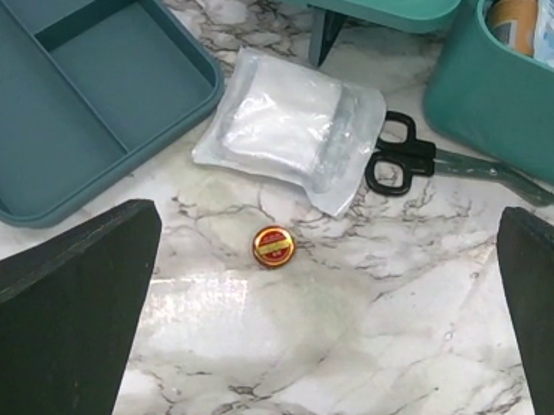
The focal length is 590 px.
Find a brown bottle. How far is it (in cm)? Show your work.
Pixel: (514, 12)
Endpoints: (493, 5), (537, 8)
Size in the image = √((537 − 493)² + (8 − 5)²) = 44 px
True size ≈ 3.0 cm
Distance = focal length × true size / size in the image = 590 × 3.0 / 44 = 40.2 cm
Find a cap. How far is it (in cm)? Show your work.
Pixel: (274, 246)
Endpoints: (253, 247), (294, 247)
Size in the image = 294 − 253 = 41 px
True size ≈ 2.5 cm
Distance = focal length × true size / size in the image = 590 × 2.5 / 41 = 36.0 cm
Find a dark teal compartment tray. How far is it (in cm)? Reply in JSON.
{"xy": [45, 66], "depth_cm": 38.6}
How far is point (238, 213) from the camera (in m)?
0.376
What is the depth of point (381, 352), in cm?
36.0
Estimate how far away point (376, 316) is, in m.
0.367
